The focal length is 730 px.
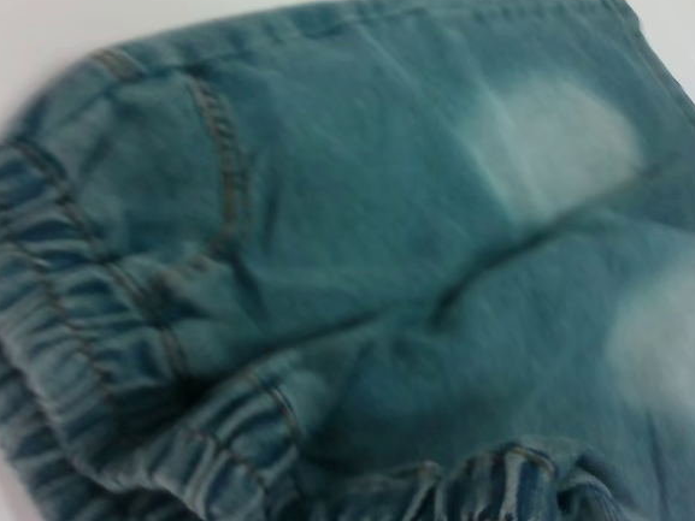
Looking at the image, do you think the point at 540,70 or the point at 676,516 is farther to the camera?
the point at 540,70

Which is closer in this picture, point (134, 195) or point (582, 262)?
point (134, 195)

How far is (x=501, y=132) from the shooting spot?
394 mm

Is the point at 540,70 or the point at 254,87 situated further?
the point at 540,70

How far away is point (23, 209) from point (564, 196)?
277 millimetres

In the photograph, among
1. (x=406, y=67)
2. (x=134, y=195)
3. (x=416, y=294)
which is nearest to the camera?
(x=134, y=195)

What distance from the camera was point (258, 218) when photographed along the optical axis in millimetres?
282

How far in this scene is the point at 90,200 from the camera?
244mm

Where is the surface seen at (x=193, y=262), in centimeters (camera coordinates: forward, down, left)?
(25.2, 0.1, 5.3)

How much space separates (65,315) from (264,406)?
0.066 metres

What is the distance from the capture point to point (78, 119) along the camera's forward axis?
0.255 m

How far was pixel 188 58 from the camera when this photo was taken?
0.297m

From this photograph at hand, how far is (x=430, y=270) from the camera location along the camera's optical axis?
317 millimetres

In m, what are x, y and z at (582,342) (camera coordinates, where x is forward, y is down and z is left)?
(0.325, 0.036, -0.102)

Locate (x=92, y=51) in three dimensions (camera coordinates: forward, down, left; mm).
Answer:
(279, -80, 97)

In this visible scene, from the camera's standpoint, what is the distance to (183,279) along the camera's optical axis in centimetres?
24.4

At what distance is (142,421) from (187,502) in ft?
0.090

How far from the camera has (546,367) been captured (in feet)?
1.019

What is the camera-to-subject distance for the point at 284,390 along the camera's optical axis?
0.239 m

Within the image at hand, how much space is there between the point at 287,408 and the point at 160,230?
0.077 meters

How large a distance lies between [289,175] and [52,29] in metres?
0.104

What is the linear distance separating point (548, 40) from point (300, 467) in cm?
33.4

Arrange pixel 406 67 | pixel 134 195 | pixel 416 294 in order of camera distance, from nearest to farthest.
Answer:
1. pixel 134 195
2. pixel 416 294
3. pixel 406 67
